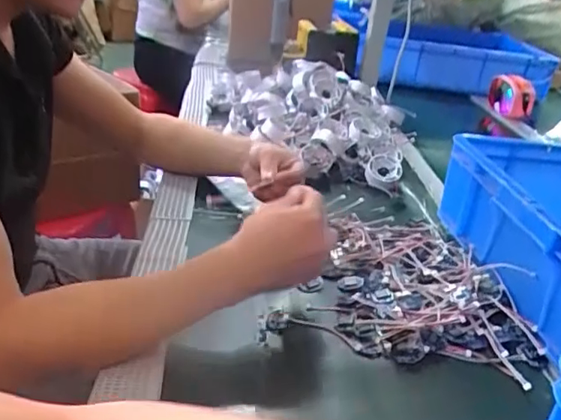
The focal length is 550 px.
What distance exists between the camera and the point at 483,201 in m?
0.677

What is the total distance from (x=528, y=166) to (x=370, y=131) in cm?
27.7

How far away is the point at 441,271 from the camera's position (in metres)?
0.627

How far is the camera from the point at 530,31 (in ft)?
5.837

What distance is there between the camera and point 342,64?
1.348 m

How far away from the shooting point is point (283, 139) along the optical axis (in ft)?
3.051

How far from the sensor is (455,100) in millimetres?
1411

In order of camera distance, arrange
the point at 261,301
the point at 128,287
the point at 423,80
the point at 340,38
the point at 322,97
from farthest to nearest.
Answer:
the point at 423,80 → the point at 340,38 → the point at 322,97 → the point at 261,301 → the point at 128,287

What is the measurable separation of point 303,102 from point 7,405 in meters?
0.771

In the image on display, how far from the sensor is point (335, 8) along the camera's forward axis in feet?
5.623

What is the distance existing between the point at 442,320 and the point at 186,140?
1.532 feet

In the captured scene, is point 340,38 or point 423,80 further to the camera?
point 423,80

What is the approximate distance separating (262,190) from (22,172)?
0.293 m

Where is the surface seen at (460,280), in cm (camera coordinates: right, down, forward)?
(19.9, 7.8, 60.7)

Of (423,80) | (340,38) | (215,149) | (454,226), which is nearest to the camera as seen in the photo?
(454,226)

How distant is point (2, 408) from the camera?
0.279 m

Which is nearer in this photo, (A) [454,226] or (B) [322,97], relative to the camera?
(A) [454,226]

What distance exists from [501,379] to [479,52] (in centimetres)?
108.7

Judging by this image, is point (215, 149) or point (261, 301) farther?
point (215, 149)

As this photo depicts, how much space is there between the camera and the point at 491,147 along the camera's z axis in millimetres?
735

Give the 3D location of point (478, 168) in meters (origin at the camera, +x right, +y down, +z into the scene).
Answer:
(0.242, -0.051, 0.671)

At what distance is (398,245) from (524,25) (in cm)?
139.8

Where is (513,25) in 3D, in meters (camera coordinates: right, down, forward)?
(0.736, -0.584, 1.740)
